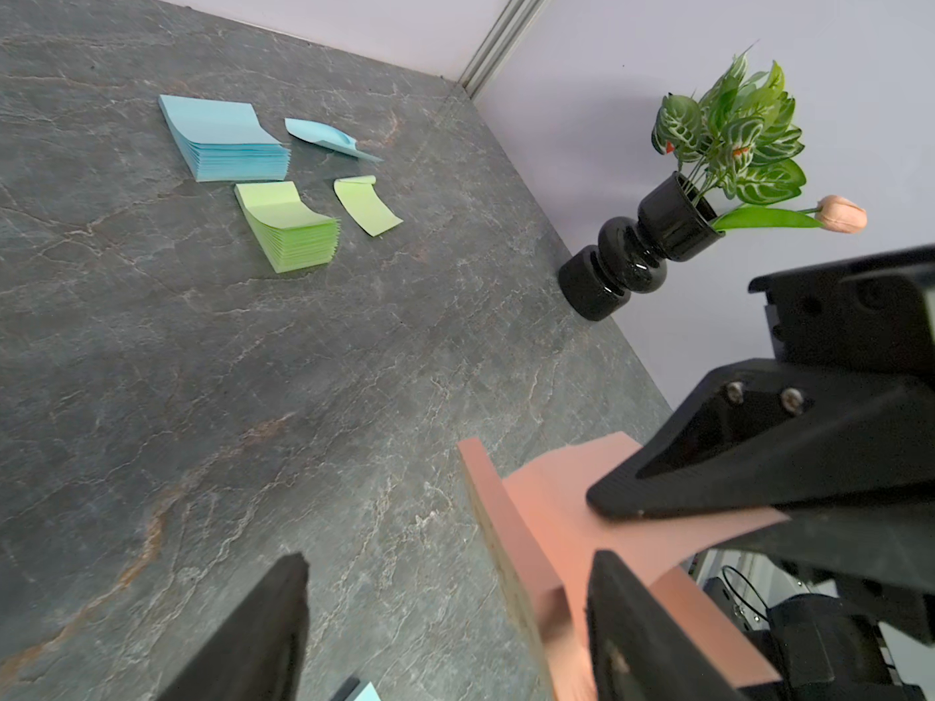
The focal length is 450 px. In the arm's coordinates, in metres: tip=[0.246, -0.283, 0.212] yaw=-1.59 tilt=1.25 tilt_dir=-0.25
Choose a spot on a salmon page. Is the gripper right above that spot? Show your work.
Salmon page: pixel (693, 526)
Where the gripper would land: (215, 665)
Error right in the picture ≈ 0.047 m
Error up in the picture ≈ 0.010 m
Picture right, in the arm's axes = (cos(yaw), sin(yaw)) = (cos(-1.59), sin(-1.59)) = (-0.019, -1.000)
Picture up, in the arm's axes = (-sin(yaw), cos(yaw)) = (1.000, -0.019)
Move = error right · picture right + error up · picture up = 0.047 · (-0.019, -1.000) + 0.010 · (1.000, -0.019) = (0.009, -0.047) m
New position = tip + move = (0.246, -0.283) + (0.009, -0.047) = (0.255, -0.330) m
Length of the move = √(0.009² + (-0.047)²) = 0.048 m
Lined up (within 0.02 m)? 0.048 ≥ 0.02, so no
